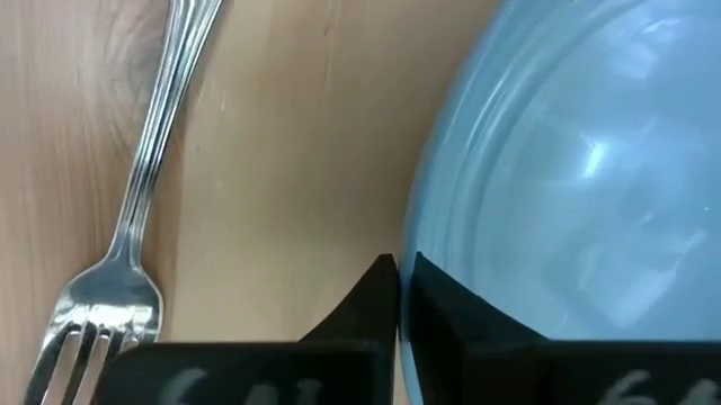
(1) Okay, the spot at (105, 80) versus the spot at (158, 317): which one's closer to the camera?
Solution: the spot at (105, 80)
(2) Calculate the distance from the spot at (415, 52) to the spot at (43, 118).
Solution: approximately 3.8 inches
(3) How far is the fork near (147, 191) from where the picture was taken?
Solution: approximately 3.8 inches
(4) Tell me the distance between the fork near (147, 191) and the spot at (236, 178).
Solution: approximately 0.9 inches
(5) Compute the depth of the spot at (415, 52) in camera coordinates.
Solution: approximately 4.2 inches
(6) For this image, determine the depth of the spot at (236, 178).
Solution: approximately 4.1 inches
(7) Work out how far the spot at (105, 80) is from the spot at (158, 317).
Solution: approximately 2.6 inches
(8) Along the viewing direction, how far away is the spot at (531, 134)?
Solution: approximately 4.6 inches
